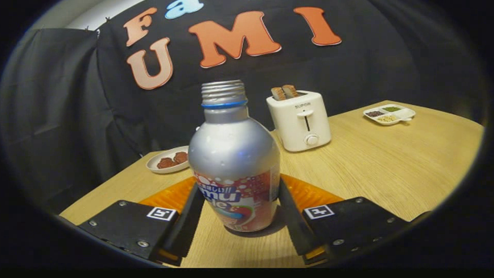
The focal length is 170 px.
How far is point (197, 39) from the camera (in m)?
0.731
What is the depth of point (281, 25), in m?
0.637
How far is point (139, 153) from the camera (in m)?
1.004
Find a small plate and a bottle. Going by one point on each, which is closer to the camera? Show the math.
Small plate: at (152, 163), depth: about 60.1 cm
Bottle: at (234, 148), depth: about 9.7 cm
Compare the depths: 9.7 < 60.1
Closer to the camera: bottle
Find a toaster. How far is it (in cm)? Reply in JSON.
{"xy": [298, 114], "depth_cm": 39.0}
